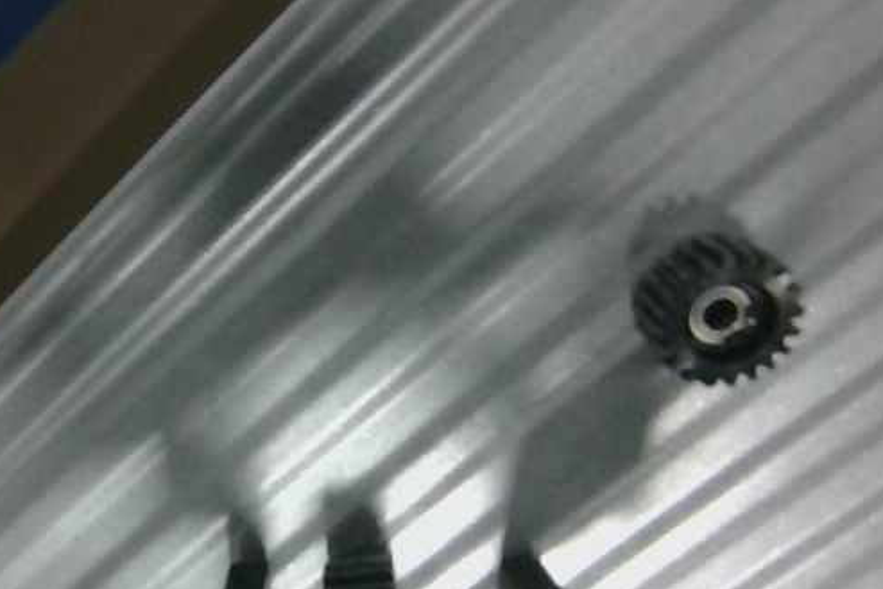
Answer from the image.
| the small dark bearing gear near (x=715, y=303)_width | 2.2 centimeters |
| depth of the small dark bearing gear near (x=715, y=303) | 12.7 centimeters |
